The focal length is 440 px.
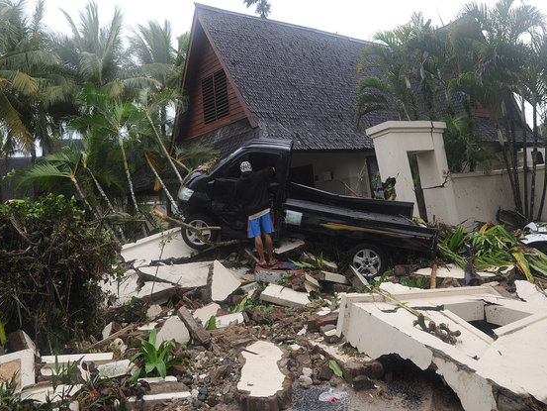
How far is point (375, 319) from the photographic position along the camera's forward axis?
3734 mm

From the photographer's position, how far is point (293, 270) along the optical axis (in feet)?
22.4

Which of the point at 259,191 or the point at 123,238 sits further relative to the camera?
the point at 123,238

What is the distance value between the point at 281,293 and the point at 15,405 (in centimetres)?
339

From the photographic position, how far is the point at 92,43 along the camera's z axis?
20.8 meters

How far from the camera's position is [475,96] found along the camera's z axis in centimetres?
1010

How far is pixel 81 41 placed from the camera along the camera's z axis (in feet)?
67.5

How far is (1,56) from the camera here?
17.0 m

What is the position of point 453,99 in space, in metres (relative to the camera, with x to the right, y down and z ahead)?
(6.84, -4.02, 16.33)

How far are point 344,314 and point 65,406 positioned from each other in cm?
245

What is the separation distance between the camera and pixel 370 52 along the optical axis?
35.6 feet

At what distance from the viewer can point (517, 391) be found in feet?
7.99

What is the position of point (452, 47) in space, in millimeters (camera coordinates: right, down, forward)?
(4255, -3760, 10212)

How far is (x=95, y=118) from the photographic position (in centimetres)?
982

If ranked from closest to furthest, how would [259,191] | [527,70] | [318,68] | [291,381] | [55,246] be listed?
1. [291,381]
2. [55,246]
3. [259,191]
4. [527,70]
5. [318,68]

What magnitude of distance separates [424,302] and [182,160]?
975 cm

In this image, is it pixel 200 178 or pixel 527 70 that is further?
pixel 527 70

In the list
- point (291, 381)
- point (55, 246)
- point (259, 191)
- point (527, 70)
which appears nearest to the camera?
point (291, 381)

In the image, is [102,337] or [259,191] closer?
[102,337]

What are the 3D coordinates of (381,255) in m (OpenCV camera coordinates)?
(1.76, 0.81, 7.07)

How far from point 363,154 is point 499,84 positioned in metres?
4.42

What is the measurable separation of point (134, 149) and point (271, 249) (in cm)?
729

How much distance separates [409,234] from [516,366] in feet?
14.1
